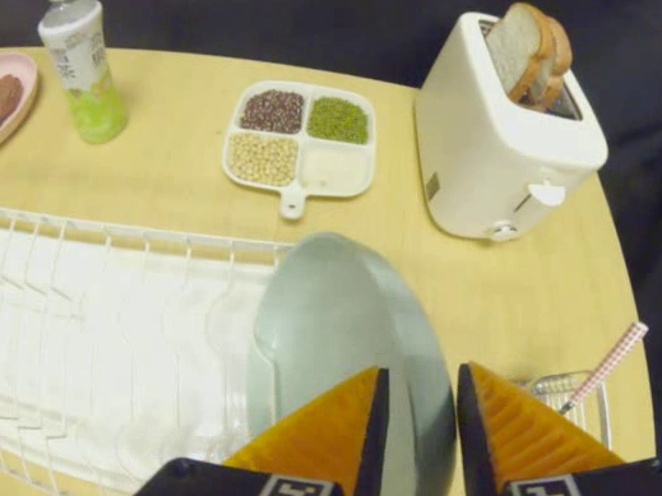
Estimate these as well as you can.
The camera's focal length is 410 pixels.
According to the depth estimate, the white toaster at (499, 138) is 0.288 meters from the camera.
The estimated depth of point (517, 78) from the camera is 0.305 meters.
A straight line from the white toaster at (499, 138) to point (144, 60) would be 0.496 meters long.
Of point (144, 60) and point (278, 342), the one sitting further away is point (144, 60).
